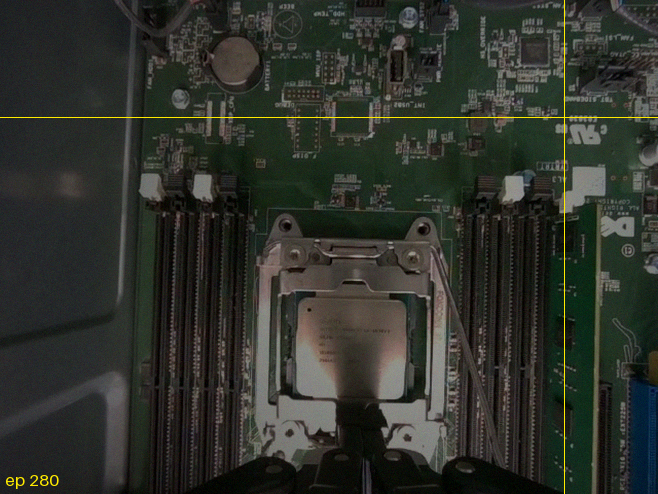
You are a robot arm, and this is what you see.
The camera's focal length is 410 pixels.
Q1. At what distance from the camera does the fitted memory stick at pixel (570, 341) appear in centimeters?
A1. 14.2

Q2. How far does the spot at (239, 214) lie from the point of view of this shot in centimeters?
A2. 16.3

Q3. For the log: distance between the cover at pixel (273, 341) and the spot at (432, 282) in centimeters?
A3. 6.8

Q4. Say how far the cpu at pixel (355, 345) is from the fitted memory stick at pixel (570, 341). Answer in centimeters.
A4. 7.6

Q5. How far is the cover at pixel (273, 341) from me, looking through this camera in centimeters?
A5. 16.5

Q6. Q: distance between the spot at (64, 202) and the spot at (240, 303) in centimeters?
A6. 7.1

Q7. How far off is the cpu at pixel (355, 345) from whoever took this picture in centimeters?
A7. 15.7

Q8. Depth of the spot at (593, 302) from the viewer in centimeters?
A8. 13.1

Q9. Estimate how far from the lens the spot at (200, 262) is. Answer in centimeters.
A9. 16.6

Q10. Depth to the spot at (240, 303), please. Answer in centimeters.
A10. 16.5

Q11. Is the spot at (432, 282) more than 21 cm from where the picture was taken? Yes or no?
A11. no

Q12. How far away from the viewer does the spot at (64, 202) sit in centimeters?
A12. 12.9

